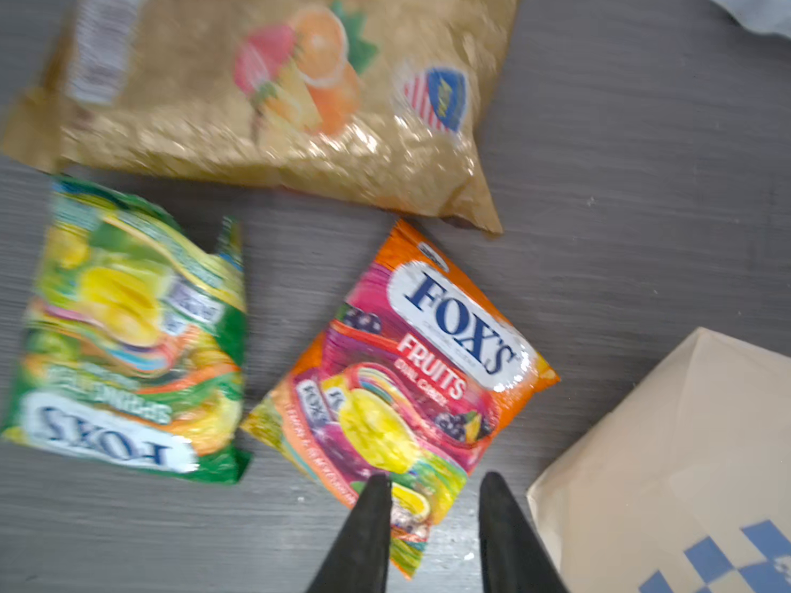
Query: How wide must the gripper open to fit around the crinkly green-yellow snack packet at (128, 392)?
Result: 11.5 cm
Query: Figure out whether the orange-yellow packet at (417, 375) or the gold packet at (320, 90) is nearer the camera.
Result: the gold packet
